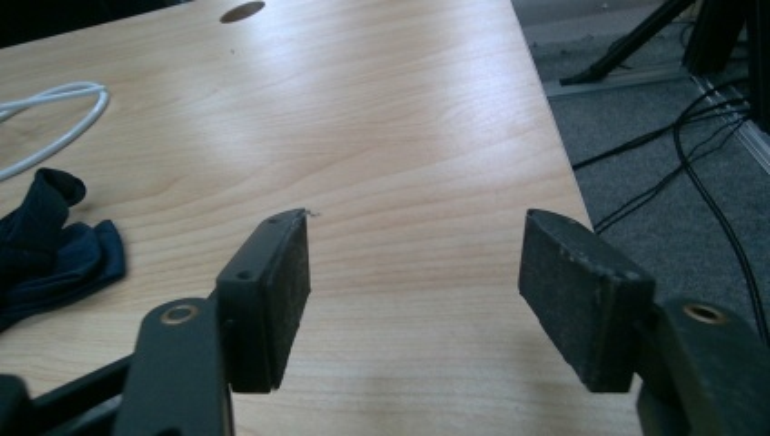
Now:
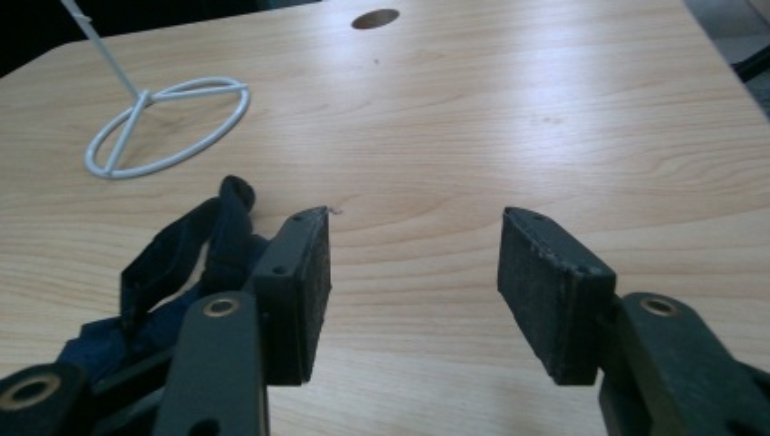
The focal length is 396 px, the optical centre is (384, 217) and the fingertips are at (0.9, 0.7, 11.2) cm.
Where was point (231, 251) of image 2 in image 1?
[36, 238]
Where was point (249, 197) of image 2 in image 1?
[76, 189]
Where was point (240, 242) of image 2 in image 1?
[52, 230]
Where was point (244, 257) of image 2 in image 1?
[55, 243]
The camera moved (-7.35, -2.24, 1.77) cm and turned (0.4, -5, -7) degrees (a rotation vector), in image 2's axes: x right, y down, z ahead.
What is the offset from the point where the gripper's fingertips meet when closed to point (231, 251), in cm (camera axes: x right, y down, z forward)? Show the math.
In image 1: (36, 238)
Lens distortion: small
Corrected for the turn = (36, 238) rotated by (-0.4, 5, 7) degrees = (93, 202)
Shift in x = 93 − 231 = -138 px
Pixels from centre = 93 − 384 = -291 px
Depth = (focal length × move right − pixels from centre × move ahead) ÷ shift = (396 × (-7.35) − (-291) × 1.77) ÷ (-138) = (-2910.6 − (-515.07)) ÷ (-138) = -2395.53 ÷ (-138) = 17.4 cm
Right of the camera = (x − centre x) × depth ÷ focal length = (231 − 384) × 17.4 ÷ 396 = -6.7 cm
Down from the camera = (y − centre y) × depth ÷ focal length = (251 − 217) × 17.4 ÷ 396 = 1.5 cm
Offset = (right, down, depth) − fingertips = (-6.7, 1.5, 17.4) − (0.9, 0.7, 11.2) = (-7.6, 0.8, 6.2) cm
If I closed now, would that point be between the fingertips? no
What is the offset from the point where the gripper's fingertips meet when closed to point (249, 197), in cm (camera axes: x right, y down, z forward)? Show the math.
In image 1: (76, 189)
Lens distortion: small
Corrected for the turn = (76, 189) rotated by (-0.4, 5, 7) degrees = (133, 160)
Shift in x = 133 − 249 = -116 px
Pixels from centre = 133 − 384 = -251 px
Depth = (focal length × move right − pixels from centre × move ahead) ÷ shift = (396 × (-7.35) − (-251) × 1.77) ÷ (-116) = (-2910.6 − (-444.27)) ÷ (-116) = -2466.33 ÷ (-116) = 21.3 cm
Right of the camera = (x − centre x) × depth ÷ focal length = (249 − 384) × 21.3 ÷ 396 = -7.3 cm
Down from the camera = (y − centre y) × depth ÷ focal length = (197 − 217) × 21.3 ÷ 396 = -1.1 cm
Offset = (right, down, depth) − fingertips = (-7.3, -1.1, 21.3) − (0.9, 0.7, 11.2) = (-8.2, -1.8, 10.1) cm
If I closed now, would that point be between the fingertips? no
